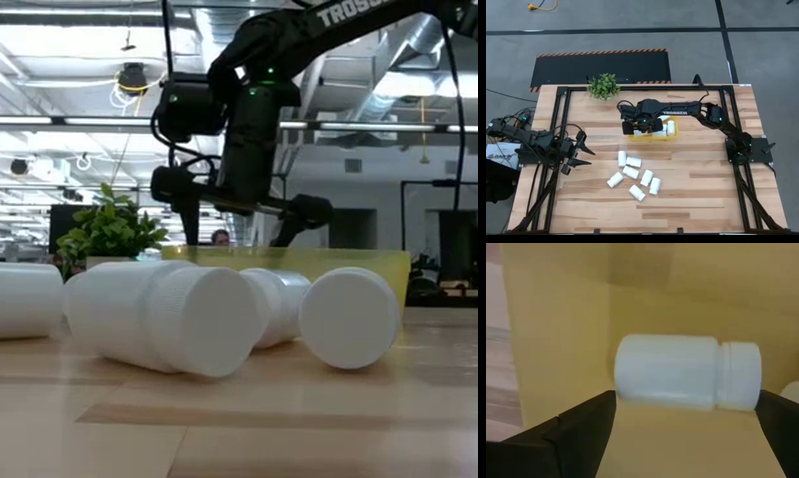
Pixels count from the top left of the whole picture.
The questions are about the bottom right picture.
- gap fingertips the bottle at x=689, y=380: 3.2 cm
